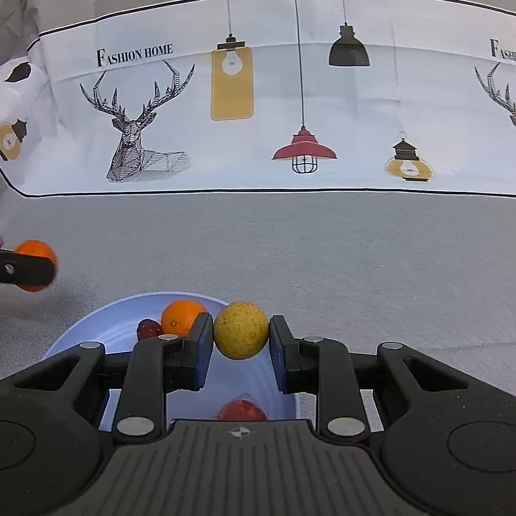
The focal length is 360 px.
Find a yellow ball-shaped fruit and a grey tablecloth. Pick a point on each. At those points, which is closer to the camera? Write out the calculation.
Yellow ball-shaped fruit: pixel (240, 329), depth ≈ 13.7 cm
Grey tablecloth: pixel (388, 263), depth ≈ 31.5 cm
Compare the depths: 13.7 < 31.5
Closer to the camera: yellow ball-shaped fruit
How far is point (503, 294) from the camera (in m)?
0.265
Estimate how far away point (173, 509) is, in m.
0.038
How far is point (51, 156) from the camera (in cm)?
52.5
